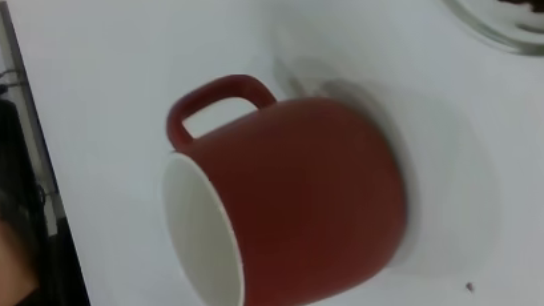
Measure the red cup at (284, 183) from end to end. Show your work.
Real size ≈ 11.0 cm
Edges: (166, 221), (390, 151)
Size in the image = √((390 - 166)² + (221 - 151)²) = 235 px
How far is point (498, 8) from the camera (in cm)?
19.7
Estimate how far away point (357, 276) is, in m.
0.361
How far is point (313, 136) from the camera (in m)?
0.346
